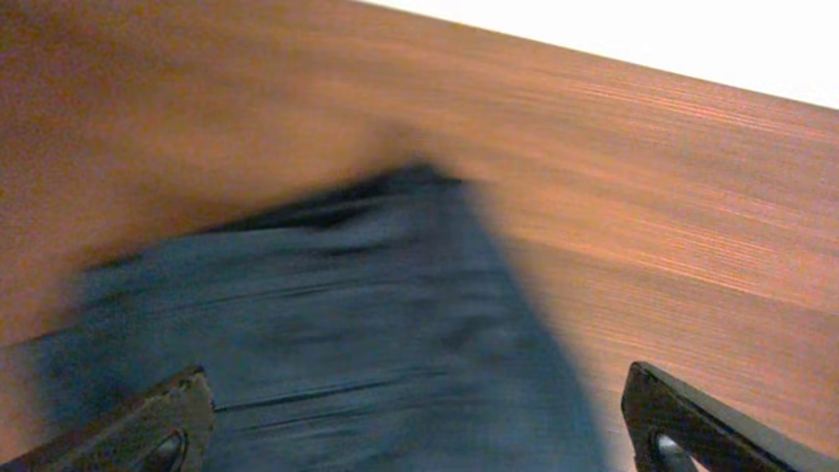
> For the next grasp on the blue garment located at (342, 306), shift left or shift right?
left
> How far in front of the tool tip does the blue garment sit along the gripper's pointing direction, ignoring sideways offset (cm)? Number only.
15.5
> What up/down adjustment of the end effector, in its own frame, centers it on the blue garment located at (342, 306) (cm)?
down by 8.8
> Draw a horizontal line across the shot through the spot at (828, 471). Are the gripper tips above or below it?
above
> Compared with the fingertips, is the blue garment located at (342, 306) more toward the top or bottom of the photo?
top
